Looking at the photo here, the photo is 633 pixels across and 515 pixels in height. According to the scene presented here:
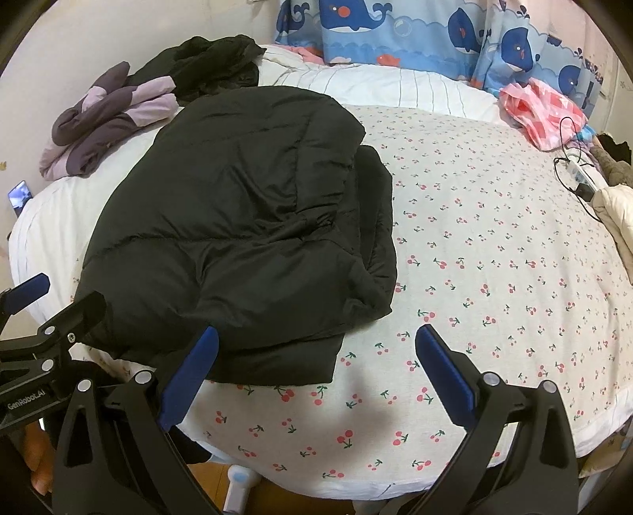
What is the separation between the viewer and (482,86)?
0.615 meters

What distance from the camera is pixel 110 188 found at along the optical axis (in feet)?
1.104

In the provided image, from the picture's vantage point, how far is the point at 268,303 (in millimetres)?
138

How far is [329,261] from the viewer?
166 mm

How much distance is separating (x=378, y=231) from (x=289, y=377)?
6.37 inches

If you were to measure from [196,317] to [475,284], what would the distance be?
28.4cm

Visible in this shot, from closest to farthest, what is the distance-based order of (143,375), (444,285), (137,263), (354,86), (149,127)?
(143,375), (137,263), (444,285), (149,127), (354,86)

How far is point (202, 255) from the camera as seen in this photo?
15.0 centimetres

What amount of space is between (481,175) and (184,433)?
601mm

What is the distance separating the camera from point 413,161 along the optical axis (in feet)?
1.305

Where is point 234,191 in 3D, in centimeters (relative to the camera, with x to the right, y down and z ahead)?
(-5.7, -4.8, 16.3)

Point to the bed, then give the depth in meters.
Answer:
(495, 258), 0.262 meters

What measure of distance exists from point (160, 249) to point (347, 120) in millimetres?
209

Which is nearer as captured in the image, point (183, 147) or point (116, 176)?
point (183, 147)

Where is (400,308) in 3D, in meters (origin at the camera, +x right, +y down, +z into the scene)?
(0.088, 0.050, 0.233)

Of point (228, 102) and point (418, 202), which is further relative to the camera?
point (418, 202)

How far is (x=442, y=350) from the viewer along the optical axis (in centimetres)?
8.0

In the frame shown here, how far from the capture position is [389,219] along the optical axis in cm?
26.2
